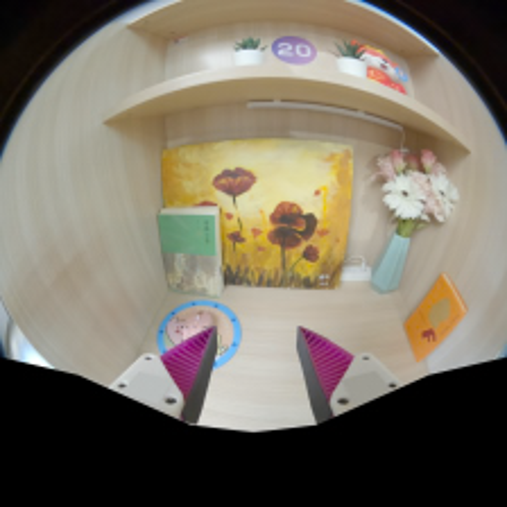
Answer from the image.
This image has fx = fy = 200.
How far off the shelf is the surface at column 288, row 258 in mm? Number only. 101
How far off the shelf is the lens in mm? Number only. 415
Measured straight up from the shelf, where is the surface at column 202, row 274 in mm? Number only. 70
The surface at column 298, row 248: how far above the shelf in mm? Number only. 130
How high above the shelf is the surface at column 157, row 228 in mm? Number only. 195
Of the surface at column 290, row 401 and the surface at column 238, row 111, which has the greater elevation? surface at column 238, row 111
